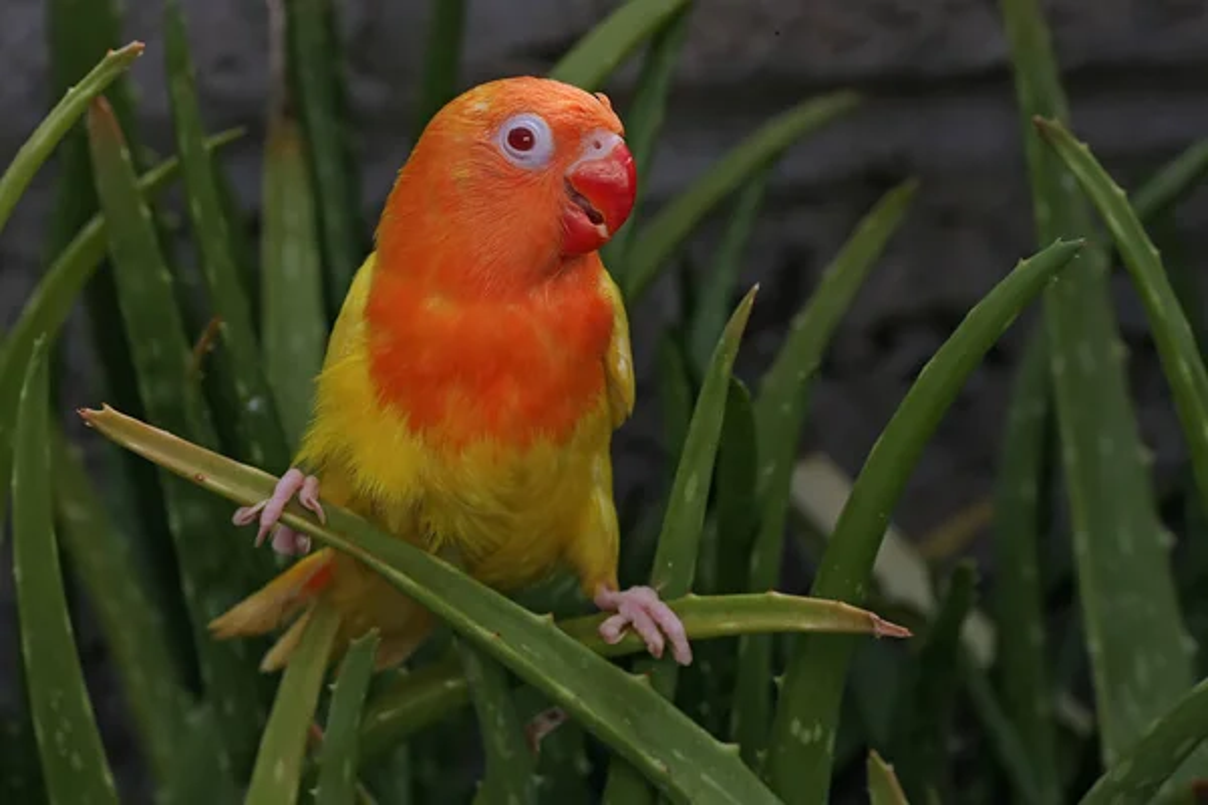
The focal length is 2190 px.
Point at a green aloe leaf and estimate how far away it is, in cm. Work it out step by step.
Location: (180, 409)
Endpoints: (101, 101), (246, 759)
Size in pixels = √((246 − 101)² + (759 − 101)²) = 674 px
Physical size ≈ 15.6 cm
Depth = focal length × physical size ÷ size in pixels = 2190 × 15.6 ÷ 674 = 50.7 cm
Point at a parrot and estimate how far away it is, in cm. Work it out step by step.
Location: (472, 379)
Endpoints: (391, 665), (556, 81)
Size in pixels = √((556 − 391)² + (665 − 81)²) = 607 px
Physical size ≈ 11.6 cm
Depth = focal length × physical size ÷ size in pixels = 2190 × 11.6 ÷ 607 = 41.9 cm
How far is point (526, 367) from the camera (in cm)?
41.3
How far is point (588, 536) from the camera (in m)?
0.444
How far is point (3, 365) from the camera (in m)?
0.482
